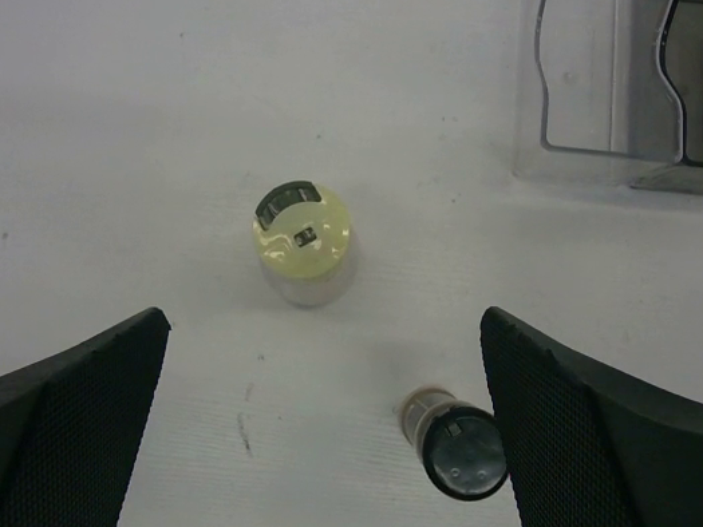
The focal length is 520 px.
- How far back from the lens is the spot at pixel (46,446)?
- I'd say 89 mm.
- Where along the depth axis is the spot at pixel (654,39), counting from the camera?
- Somewhere near 333 mm.
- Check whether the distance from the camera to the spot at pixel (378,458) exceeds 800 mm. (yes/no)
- No.
